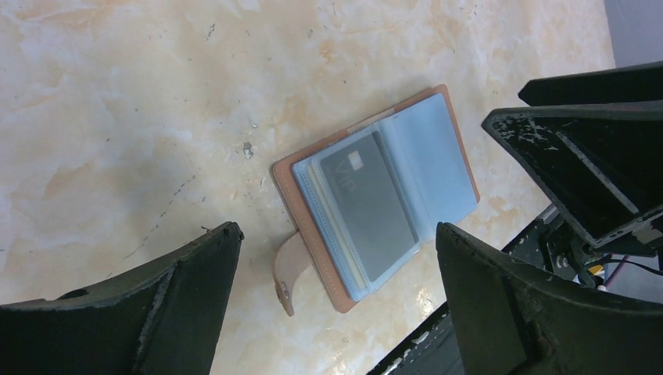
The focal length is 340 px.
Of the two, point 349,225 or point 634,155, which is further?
point 349,225

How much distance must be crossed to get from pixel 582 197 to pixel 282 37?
182 millimetres

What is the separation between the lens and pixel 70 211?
14.1cm

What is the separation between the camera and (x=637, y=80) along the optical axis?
18.0 cm

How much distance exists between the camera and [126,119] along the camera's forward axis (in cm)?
15.4

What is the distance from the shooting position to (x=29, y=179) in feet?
0.441

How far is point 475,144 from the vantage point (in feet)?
0.991

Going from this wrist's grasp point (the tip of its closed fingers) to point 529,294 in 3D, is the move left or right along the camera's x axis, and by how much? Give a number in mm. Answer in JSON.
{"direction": "right", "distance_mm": 44}

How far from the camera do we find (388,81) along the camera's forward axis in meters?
0.246

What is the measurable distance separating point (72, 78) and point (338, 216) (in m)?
0.145

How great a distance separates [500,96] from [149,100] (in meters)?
0.304

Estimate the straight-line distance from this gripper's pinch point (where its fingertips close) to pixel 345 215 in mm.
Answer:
58

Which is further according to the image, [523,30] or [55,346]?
[523,30]

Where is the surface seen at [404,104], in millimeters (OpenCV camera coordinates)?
(49, -61, 247)

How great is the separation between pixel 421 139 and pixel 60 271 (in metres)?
0.218

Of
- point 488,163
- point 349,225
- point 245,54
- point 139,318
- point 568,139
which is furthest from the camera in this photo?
point 488,163

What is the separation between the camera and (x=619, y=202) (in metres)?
0.150

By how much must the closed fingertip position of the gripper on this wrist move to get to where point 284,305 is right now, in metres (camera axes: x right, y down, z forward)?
(-0.029, 0.046, 0.038)

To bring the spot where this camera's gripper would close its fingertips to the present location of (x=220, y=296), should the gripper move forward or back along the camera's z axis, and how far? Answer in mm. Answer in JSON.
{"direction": "back", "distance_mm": 25}

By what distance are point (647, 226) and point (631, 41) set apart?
577 millimetres

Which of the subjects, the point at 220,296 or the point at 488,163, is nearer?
the point at 220,296

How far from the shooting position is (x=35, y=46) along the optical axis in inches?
5.40

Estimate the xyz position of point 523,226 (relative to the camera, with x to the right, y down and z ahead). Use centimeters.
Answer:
(19.0, 3.9, 34.3)

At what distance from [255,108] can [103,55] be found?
7.2 cm

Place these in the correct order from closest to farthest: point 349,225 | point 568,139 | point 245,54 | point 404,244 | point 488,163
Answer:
1. point 568,139
2. point 245,54
3. point 349,225
4. point 404,244
5. point 488,163

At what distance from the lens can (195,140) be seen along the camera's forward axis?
0.171 metres

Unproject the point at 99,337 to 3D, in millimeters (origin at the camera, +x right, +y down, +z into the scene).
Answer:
(-44, 28, 62)
